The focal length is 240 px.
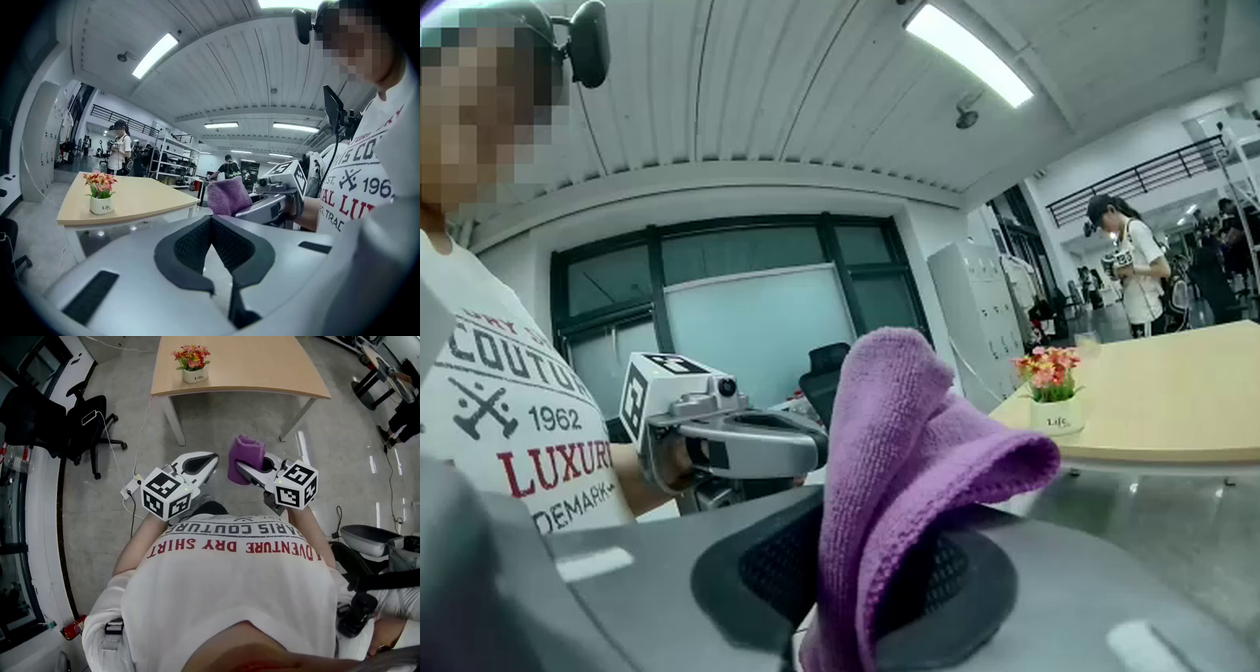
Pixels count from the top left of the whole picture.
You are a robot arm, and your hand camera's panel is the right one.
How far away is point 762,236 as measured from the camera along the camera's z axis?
2613mm

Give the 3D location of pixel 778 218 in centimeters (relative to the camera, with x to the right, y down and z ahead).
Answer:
(-70.0, -132.9, 266.0)

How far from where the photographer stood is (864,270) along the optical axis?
2897 mm

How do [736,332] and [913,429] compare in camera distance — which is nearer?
[913,429]

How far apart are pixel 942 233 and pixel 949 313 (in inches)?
50.97

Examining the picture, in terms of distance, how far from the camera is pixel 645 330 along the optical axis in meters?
1.932

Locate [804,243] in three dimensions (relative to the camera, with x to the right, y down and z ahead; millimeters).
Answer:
(-419, -1066, 2805)

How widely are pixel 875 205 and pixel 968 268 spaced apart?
1.397m

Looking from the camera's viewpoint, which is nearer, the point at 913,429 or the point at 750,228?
the point at 913,429

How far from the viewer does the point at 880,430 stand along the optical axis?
3.07 inches

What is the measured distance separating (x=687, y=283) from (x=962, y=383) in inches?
123.16

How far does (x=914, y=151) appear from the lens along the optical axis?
2.447m

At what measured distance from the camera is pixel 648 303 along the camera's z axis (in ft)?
6.516

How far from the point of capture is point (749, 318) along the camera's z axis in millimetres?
2312

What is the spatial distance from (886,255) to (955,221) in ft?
4.397

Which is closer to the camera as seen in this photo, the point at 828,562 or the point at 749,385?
the point at 828,562

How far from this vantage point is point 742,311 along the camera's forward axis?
2303 millimetres
